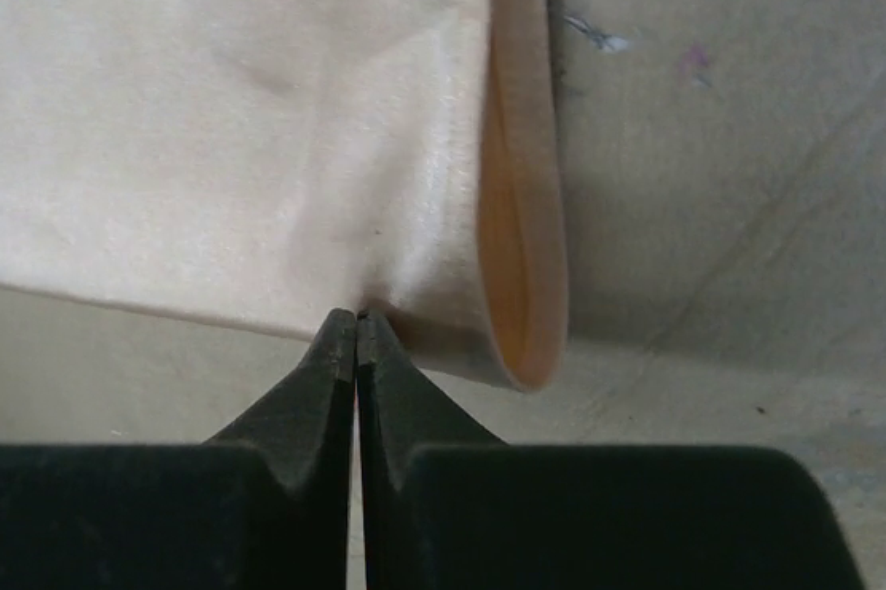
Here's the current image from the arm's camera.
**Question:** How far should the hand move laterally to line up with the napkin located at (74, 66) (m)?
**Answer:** left: 0.064m

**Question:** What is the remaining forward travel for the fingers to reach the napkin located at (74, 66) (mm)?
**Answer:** 50mm

